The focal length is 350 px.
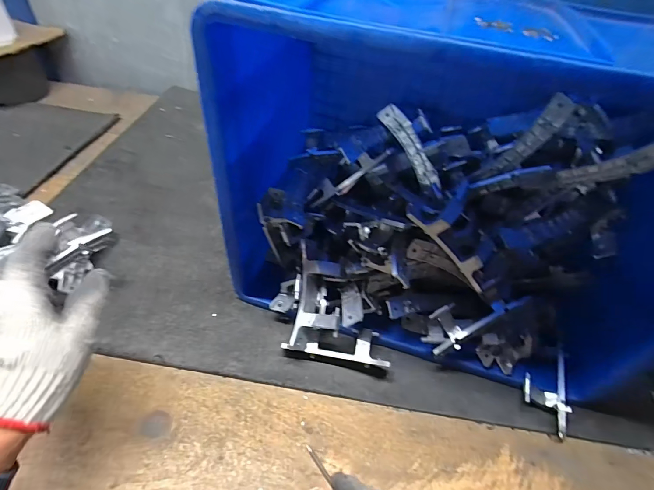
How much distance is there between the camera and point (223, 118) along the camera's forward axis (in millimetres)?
353

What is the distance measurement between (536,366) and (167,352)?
52.5 centimetres

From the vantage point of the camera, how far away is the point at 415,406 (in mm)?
468

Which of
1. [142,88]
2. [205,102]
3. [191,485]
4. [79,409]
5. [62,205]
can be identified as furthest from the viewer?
[142,88]

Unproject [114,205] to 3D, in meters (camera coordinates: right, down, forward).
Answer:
(-0.420, -0.078, 0.692)

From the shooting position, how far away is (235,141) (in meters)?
0.387

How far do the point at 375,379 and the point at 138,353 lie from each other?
328 millimetres

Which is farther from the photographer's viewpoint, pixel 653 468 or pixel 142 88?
pixel 142 88

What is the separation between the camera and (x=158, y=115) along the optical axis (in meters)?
0.900

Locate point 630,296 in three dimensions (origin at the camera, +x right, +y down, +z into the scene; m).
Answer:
(0.409, 0.070, 0.471)

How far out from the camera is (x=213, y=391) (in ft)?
1.504

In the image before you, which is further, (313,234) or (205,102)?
(313,234)

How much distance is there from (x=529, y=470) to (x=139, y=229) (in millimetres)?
701

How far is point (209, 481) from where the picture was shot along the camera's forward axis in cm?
39.2

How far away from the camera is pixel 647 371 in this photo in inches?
19.84

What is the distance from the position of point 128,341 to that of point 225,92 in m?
0.371

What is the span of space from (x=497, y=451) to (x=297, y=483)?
25.2 centimetres

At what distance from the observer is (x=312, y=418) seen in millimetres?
445

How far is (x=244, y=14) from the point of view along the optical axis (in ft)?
0.888

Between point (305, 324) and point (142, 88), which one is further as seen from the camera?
point (142, 88)

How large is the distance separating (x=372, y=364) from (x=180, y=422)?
252 mm

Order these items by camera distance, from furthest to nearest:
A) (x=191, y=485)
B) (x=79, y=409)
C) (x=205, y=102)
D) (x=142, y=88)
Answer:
(x=142, y=88), (x=79, y=409), (x=191, y=485), (x=205, y=102)

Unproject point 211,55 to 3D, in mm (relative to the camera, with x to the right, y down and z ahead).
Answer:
(-102, -167, 309)
